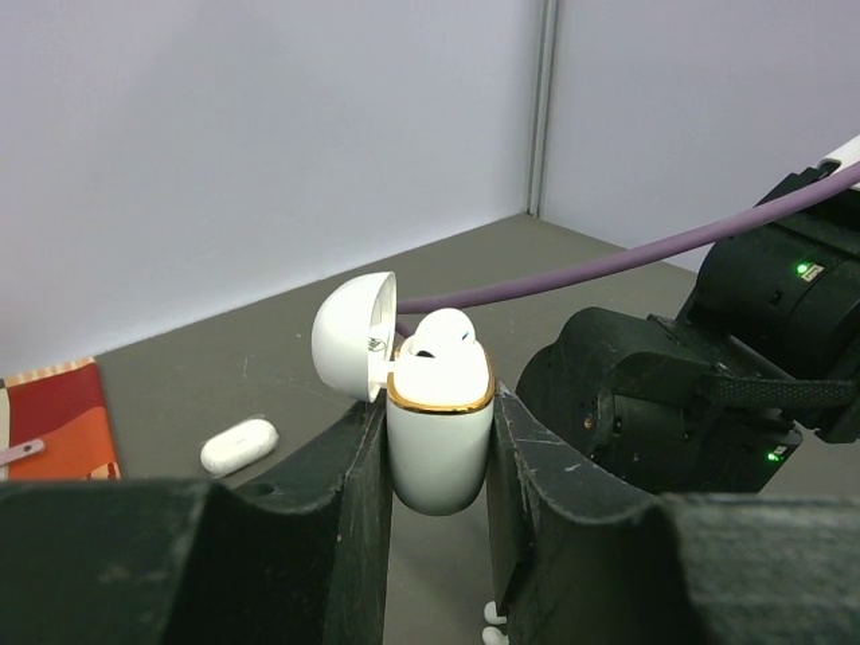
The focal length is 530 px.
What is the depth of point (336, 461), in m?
0.088
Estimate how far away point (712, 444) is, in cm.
21.1
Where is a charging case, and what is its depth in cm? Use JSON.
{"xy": [437, 397], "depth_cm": 10.9}
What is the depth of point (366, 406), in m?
0.120
